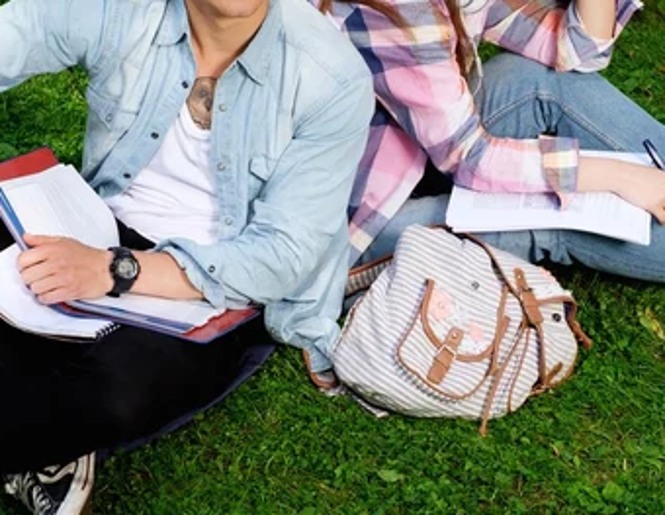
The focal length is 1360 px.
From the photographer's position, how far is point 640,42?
19.1ft

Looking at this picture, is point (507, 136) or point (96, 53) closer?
point (96, 53)

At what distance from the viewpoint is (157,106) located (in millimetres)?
3821

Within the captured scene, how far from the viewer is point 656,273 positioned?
4566 millimetres

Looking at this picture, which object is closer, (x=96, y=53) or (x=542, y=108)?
(x=96, y=53)

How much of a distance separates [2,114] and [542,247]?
2167 millimetres

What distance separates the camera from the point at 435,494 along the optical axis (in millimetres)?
4012

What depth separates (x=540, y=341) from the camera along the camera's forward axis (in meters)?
4.20

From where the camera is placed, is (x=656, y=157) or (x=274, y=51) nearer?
(x=274, y=51)

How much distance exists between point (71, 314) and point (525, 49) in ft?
6.23

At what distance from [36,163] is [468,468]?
1549mm

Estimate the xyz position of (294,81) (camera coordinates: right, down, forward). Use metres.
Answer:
(-0.11, -0.49, 3.75)

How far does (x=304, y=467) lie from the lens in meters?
4.11

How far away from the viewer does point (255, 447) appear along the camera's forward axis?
4.15m

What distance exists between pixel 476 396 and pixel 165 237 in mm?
1060

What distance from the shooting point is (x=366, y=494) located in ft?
13.2

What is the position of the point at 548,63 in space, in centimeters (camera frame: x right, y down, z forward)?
(73, -65, 461)

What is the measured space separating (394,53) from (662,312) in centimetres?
134

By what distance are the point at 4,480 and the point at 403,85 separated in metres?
1.66

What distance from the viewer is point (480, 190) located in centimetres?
440

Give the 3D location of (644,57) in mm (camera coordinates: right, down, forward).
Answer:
(1310, -839, 5741)
